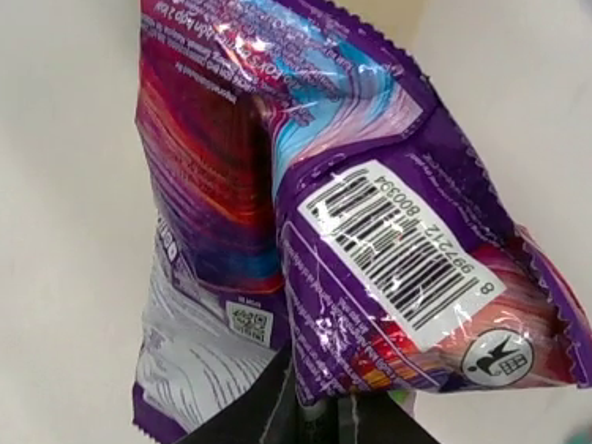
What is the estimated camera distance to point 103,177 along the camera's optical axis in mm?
482

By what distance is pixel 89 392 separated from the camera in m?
0.429

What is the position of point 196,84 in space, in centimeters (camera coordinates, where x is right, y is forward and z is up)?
(-1.9, 12.4, 2.6)

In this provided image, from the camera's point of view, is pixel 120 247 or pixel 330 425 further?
pixel 120 247

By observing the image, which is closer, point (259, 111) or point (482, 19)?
point (259, 111)

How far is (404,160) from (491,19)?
0.449 m

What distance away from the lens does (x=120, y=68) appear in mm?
513

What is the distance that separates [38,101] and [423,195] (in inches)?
18.24

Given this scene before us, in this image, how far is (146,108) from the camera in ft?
0.440

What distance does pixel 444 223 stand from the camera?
10.7cm

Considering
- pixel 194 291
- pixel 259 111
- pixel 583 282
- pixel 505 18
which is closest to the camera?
pixel 259 111

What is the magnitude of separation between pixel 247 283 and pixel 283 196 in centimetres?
4.0

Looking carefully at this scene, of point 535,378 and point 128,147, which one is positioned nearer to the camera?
point 535,378

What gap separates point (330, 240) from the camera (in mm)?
105

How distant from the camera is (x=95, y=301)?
17.75 inches

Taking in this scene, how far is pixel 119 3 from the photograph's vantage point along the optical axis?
0.533 metres

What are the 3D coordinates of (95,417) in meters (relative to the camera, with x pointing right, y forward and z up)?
(-0.137, 0.423, -0.134)

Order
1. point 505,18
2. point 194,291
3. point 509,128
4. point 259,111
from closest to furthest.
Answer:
point 259,111, point 194,291, point 509,128, point 505,18

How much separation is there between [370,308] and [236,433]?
0.095 feet

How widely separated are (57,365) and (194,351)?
0.301m

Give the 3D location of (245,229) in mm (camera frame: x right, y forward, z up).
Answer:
(-11, 136, -2)

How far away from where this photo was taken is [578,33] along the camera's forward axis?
0.501m

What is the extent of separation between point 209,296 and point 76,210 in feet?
1.137
